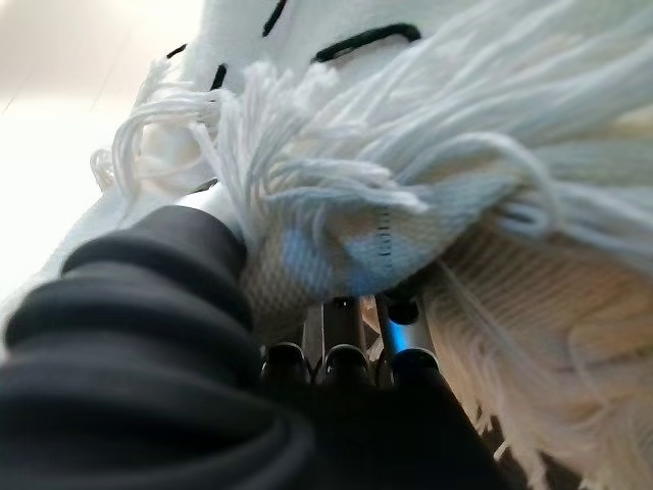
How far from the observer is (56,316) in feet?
0.140
